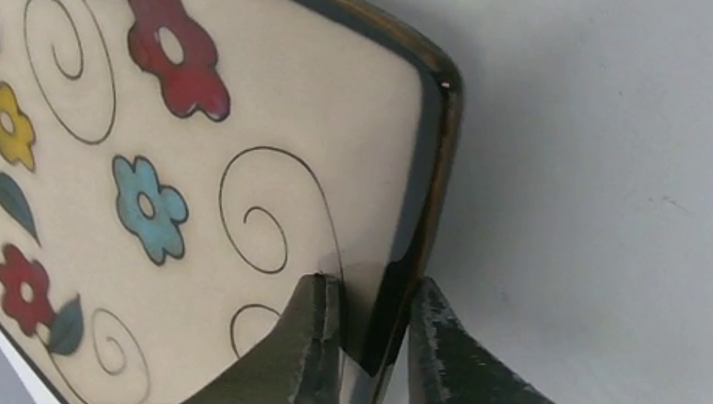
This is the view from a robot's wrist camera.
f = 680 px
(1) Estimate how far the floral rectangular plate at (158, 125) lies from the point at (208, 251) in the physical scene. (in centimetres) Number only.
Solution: 3.5
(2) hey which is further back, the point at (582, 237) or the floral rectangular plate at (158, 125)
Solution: floral rectangular plate at (158, 125)
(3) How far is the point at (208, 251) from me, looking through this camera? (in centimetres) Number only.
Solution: 18.2
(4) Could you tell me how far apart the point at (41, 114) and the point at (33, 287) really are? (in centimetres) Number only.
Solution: 8.3
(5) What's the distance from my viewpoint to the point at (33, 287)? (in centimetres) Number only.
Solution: 27.1
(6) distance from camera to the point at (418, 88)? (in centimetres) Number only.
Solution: 12.2
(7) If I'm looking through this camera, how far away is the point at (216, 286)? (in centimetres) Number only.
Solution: 18.4
